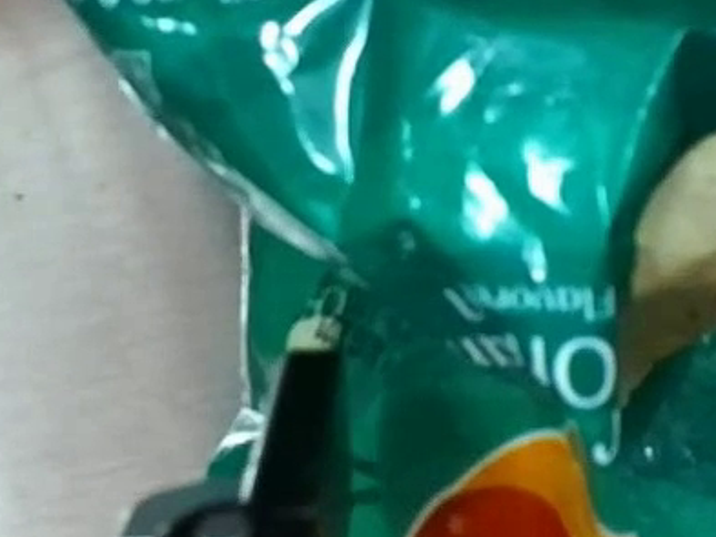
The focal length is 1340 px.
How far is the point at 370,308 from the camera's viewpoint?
152 mm

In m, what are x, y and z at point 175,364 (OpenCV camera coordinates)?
(-0.028, 0.015, 0.211)

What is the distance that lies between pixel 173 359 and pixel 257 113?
7.2 centimetres

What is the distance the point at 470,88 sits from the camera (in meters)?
0.140

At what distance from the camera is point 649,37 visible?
5.33 inches

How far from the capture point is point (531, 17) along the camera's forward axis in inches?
5.46

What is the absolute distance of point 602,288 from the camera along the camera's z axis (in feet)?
0.450

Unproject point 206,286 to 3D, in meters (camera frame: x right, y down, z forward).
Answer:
(-0.023, 0.003, 0.209)

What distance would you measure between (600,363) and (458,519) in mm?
26

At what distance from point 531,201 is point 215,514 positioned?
45 millimetres

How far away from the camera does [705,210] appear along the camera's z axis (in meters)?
0.141

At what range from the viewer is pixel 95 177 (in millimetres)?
206

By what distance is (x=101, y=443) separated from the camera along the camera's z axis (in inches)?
8.41
